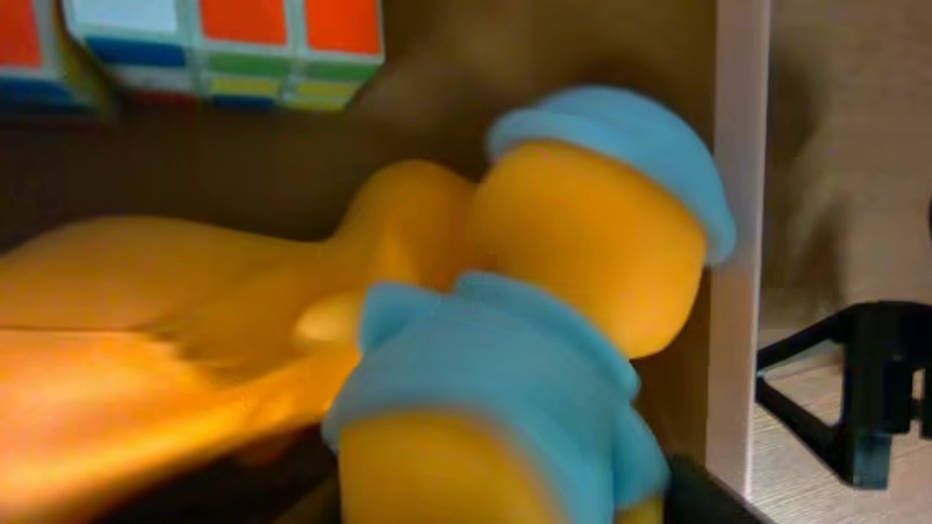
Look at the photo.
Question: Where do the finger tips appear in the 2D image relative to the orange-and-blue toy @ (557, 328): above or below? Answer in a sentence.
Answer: The finger tips appear below the orange-and-blue toy @ (557, 328) in the 2D image.

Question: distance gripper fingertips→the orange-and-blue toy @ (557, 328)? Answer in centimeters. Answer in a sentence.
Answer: Measured at the fingertips, my distance to the orange-and-blue toy @ (557, 328) is 3.2 centimetres.

